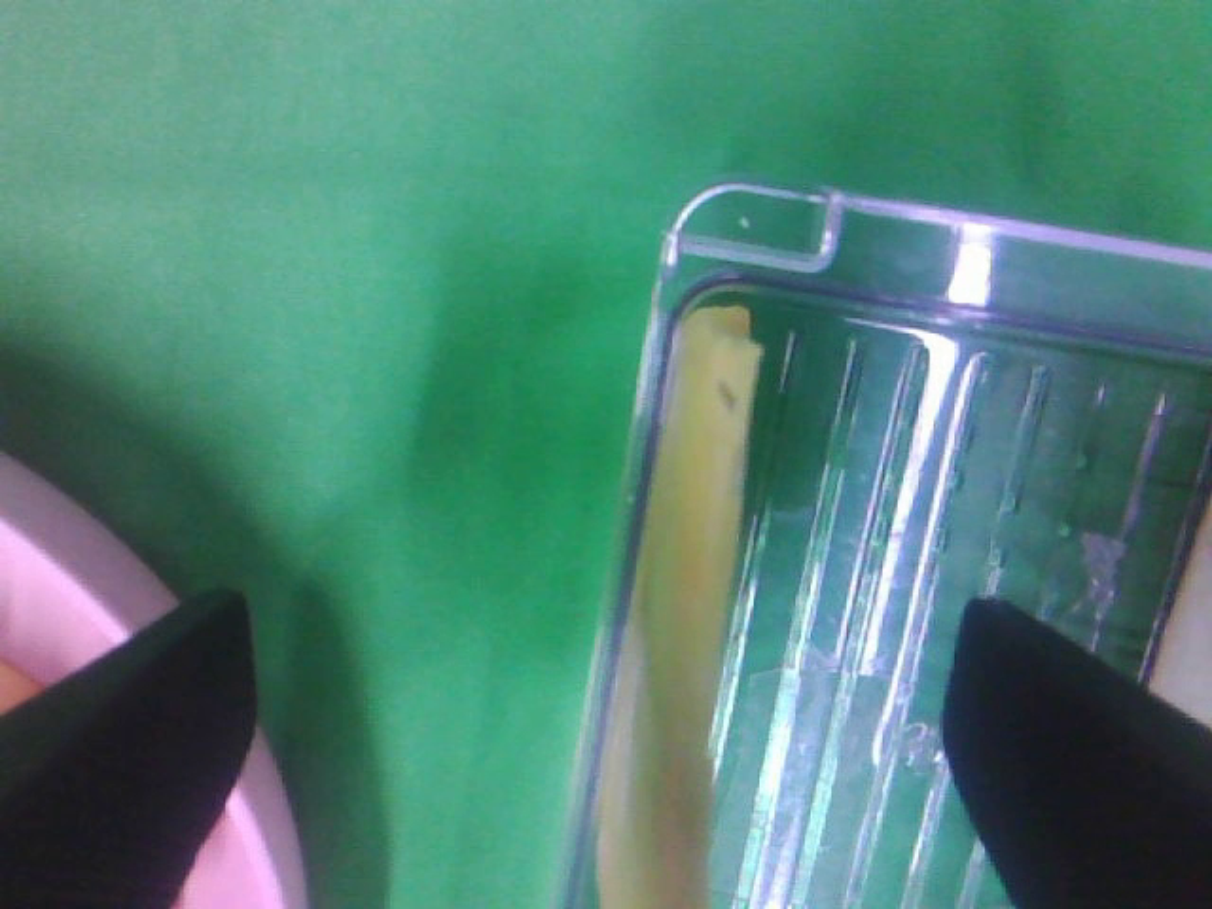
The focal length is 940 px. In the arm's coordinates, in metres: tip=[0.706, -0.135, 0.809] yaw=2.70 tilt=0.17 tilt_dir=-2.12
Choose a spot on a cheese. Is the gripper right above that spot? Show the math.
Cheese: pixel (686, 606)
Spot straight below the gripper: (608, 666)
Error right in the image ≈ 0.008 m
Error up in the image ≈ 0.014 m
Image right, in the arm's axes = (cos(yaw), sin(yaw)) = (cos(2.70), sin(2.70)) = (-0.904, 0.427)
Image up, in the arm's axes = (-sin(yaw), cos(yaw)) = (-0.427, -0.904)
Move = error right × image right + error up × image up = 0.008 × (-0.904, 0.427) + 0.014 × (-0.427, -0.904) = (-0.013, -0.009) m
Goal = tip + move = (0.706, -0.135) + (-0.013, -0.009) = (0.693, -0.144) m
Distance to move = √((-0.013)² + (-0.009)²) = 0.016 m
Lined up (within 0.02 m)? 0.016 < 0.02, so yes
